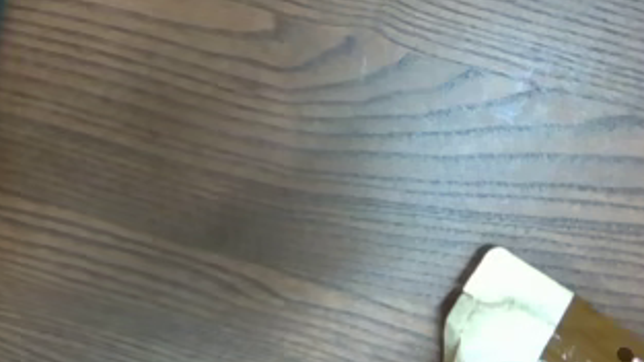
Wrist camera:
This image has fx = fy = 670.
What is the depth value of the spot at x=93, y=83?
I'd say 0.326 m.
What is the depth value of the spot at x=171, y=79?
I'd say 0.326 m.
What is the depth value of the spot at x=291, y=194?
I'd say 0.332 m.
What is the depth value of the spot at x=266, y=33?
I'd say 0.325 m.
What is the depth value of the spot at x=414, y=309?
I'd say 0.338 m.
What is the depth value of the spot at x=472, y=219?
I'd say 0.334 m.
